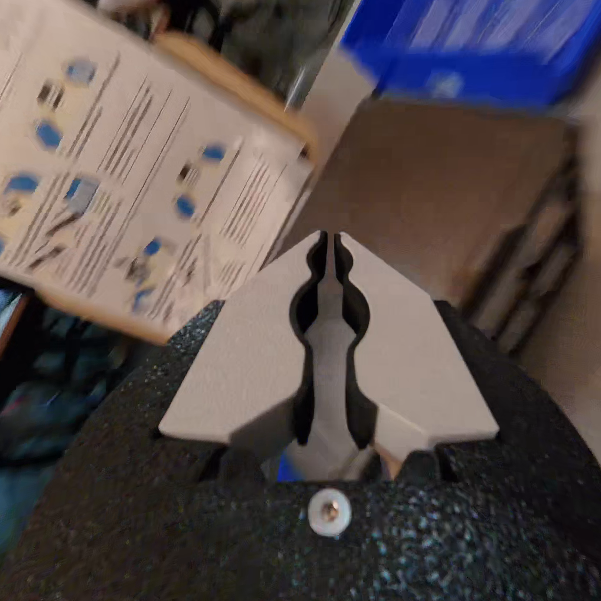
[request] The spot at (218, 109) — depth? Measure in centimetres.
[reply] 41.6 centimetres
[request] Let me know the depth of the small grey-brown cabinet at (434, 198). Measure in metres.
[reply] 0.207 metres
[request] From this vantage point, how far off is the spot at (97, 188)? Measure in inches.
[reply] 16.3 inches
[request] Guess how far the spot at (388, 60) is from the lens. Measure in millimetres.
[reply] 433 millimetres
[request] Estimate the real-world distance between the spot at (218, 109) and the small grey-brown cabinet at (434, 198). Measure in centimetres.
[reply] 32.6 centimetres
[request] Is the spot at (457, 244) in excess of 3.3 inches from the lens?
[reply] yes
